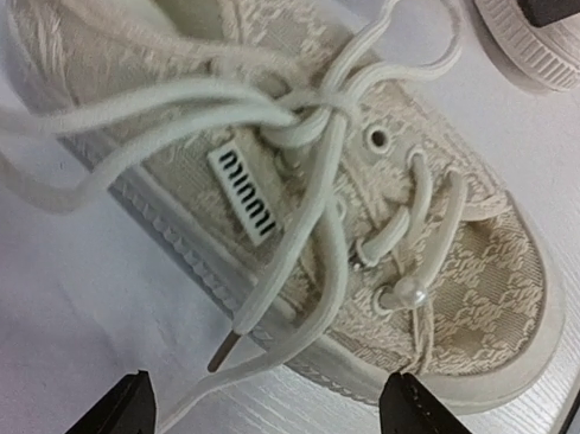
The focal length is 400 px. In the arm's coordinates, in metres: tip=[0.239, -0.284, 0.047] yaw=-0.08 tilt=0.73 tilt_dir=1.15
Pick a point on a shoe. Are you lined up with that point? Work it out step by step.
Shoe: pixel (324, 204)
Where the gripper would land if lowered straight down: (237, 359)
Gap right in the image ≈ 0.008 m
Gap up in the image ≈ 0.047 m
Image right, in the arm's axes = (cos(yaw), sin(yaw)) = (cos(-0.08), sin(-0.08)) = (0.997, -0.080)
Image up, in the arm's axes = (-sin(yaw), cos(yaw)) = (0.080, 0.997)
Move = gap right × image right + gap up × image up = 0.008 × (0.997, -0.080) + 0.047 × (0.080, 0.997) = (0.012, 0.046) m
New position = tip + move = (0.239, -0.284) + (0.012, 0.046) = (0.251, -0.238) m
Length of the move = √(0.012² + 0.046²) = 0.048 m
Lined up (within 0.02 m)? 0.048 ≥ 0.02, so no
